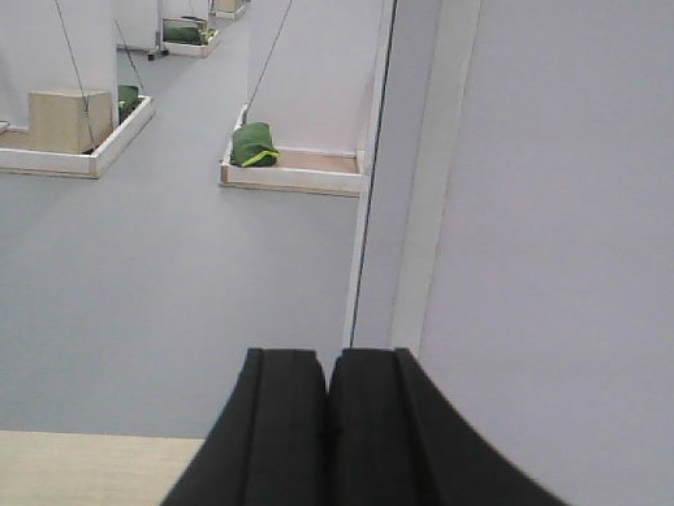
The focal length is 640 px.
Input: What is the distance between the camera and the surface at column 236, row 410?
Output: Roughly 9.6 cm from the viewpoint.
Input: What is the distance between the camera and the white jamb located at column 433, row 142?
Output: Roughly 50.4 cm from the viewpoint.
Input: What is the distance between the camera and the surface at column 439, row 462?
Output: Roughly 8.2 cm from the viewpoint.
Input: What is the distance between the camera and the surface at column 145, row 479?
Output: Roughly 128.4 cm from the viewpoint.
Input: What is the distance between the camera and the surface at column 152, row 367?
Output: Roughly 161.1 cm from the viewpoint.
